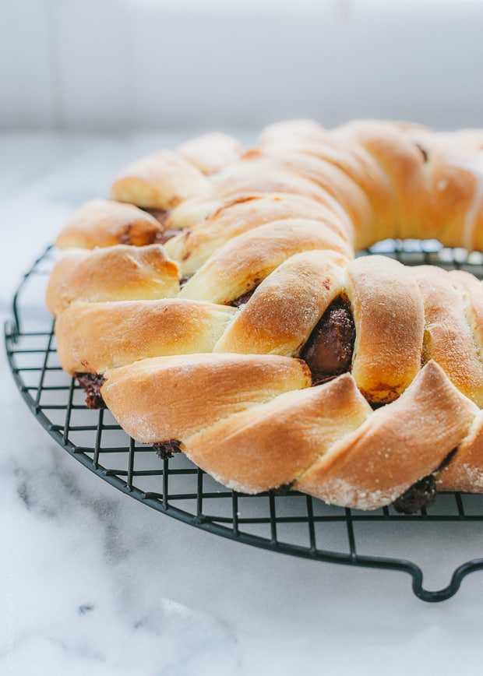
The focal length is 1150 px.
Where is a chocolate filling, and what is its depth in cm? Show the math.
Location: (331, 343)
Opposite edges: (316, 384), (344, 300)
Apparent span = √((344 - 316)² + (384 - 300)²) = 89 px
True span ≈ 3.7 cm
Distance = focal length × true span / apparent span = 1150 × 3.7 / 89 = 47.8 cm
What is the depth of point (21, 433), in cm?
54.5
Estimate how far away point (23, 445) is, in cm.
53.7
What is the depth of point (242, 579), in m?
0.46
